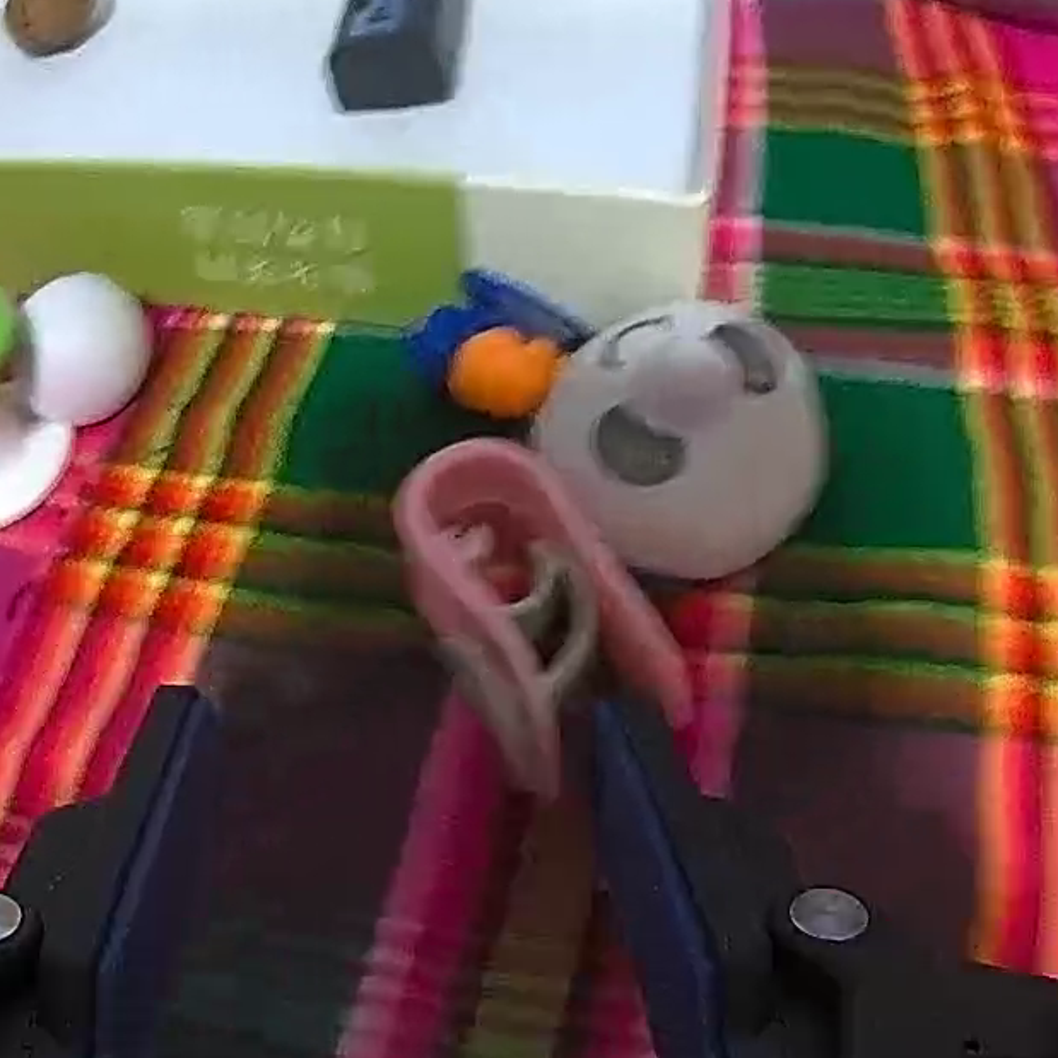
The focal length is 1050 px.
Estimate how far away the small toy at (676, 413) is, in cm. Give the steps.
Actual size ~ 3.9 cm
Edges: (610, 330), (781, 544)
Size in the image = sqrt((781 - 610)**2 + (544 - 330)**2) = 274 px
Distance = focal length * actual size / size in the image = 1050 * 3.9 / 274 = 14.9 cm
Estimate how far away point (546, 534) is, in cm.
13.5
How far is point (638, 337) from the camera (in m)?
0.148
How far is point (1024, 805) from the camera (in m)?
0.116
